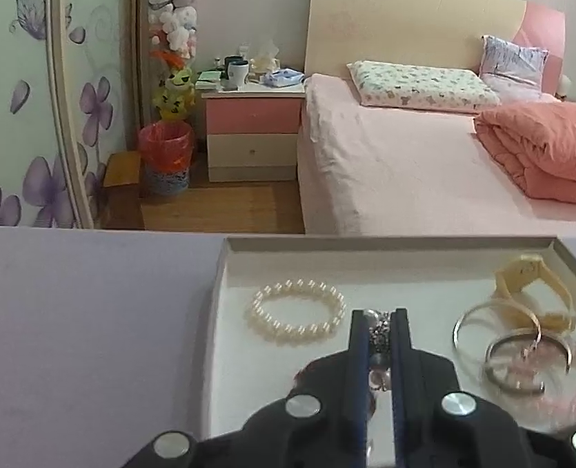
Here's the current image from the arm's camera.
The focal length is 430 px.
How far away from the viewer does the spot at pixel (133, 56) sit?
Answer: 76.1in
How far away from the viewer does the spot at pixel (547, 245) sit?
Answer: 14.8in
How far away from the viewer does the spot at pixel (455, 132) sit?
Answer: 60.4in
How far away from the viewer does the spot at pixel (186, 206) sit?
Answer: 73.4in
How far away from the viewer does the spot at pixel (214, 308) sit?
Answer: 11.9in
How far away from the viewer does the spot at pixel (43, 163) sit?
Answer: 48.2in
